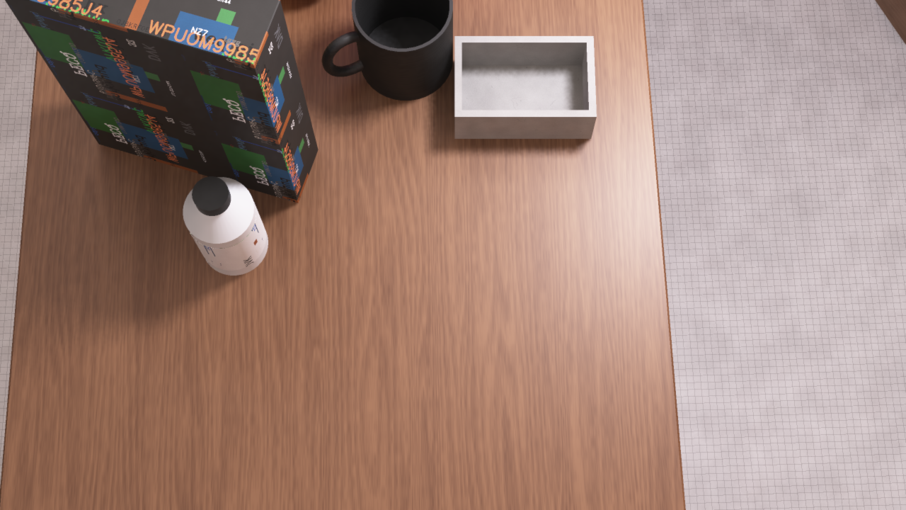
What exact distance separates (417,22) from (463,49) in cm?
7.0

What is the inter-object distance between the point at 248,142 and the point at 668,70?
1262 mm

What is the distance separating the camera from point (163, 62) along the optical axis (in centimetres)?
97.7

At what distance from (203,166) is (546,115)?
0.313 m

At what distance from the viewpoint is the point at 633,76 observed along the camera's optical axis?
1.233 m

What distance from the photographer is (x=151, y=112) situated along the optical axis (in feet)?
3.562

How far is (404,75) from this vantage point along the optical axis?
46.27 inches

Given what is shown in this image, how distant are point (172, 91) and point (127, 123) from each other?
0.405ft

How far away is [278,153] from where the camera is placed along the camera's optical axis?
1.084 metres

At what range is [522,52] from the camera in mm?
1208

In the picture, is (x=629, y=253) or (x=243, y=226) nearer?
(x=243, y=226)

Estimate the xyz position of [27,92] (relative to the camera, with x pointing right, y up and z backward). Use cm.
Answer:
(-71.9, 27.4, -219.0)

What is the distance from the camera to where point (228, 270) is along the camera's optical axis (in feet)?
3.800

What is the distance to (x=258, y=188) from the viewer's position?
1.186 m

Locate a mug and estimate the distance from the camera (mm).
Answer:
(398, 31), 1244 mm

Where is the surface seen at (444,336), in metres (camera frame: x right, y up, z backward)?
(-0.007, -0.072, -1.152)

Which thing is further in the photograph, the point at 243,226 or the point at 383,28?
the point at 383,28

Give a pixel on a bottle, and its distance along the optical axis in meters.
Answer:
[226,225], 1.078 meters

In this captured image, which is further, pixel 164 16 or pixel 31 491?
pixel 31 491
